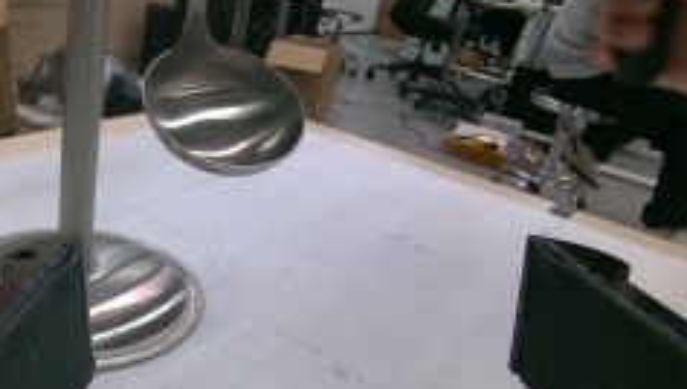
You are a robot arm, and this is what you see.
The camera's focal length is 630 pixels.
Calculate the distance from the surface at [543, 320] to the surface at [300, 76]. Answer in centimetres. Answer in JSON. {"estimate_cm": 320.0}
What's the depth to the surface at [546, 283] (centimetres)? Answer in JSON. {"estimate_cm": 10.0}
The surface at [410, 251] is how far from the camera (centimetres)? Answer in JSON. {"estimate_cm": 49.1}
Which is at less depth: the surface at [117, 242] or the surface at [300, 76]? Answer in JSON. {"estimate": "surface at [117, 242]"}
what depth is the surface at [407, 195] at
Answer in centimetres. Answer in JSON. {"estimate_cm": 60.7}
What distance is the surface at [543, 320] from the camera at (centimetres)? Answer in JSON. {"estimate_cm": 10.0}
